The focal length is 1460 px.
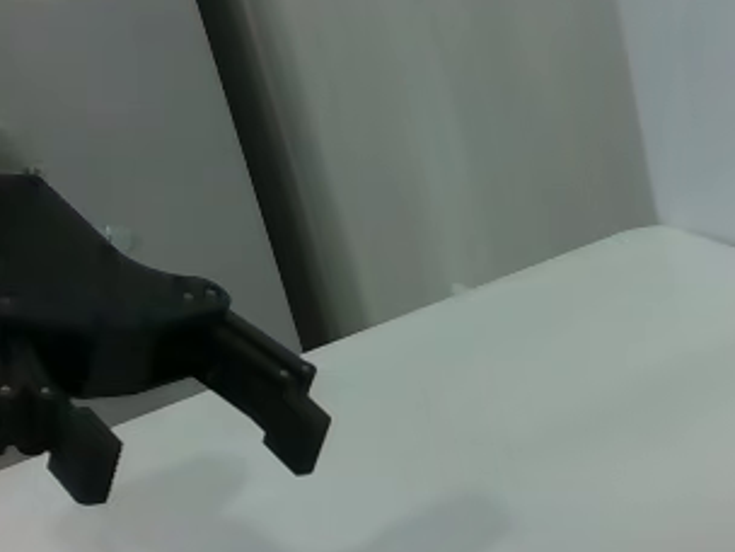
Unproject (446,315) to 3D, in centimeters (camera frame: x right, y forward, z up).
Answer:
(4.8, 89.7, -2.5)

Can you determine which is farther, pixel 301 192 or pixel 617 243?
pixel 301 192

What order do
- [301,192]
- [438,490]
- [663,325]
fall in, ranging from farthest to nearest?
[301,192], [663,325], [438,490]

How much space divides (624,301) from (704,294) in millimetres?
46

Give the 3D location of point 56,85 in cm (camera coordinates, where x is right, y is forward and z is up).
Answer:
(-48.6, 233.1, 29.7)

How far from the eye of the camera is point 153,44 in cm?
237.9

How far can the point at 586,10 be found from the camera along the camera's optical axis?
4.501ft

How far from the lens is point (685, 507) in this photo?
24.39 inches

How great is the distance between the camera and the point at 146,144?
240.5 centimetres

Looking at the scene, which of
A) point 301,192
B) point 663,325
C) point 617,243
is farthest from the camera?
point 301,192

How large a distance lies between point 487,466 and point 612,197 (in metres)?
0.80

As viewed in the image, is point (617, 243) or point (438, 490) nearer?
point (438, 490)

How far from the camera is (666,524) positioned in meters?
0.61

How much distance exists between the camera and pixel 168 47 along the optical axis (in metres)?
2.39

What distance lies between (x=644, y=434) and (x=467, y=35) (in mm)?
990

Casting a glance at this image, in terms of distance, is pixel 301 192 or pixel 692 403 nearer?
pixel 692 403

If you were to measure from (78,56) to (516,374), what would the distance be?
168.0 centimetres

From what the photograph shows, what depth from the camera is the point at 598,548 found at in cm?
60.5

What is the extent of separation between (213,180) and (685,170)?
1631mm

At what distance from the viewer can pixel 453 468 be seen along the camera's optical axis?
0.70m

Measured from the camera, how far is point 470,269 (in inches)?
73.02

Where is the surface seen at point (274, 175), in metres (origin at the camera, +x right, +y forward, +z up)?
(-0.156, 2.468, 0.168)

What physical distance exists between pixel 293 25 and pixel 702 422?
152.7 centimetres
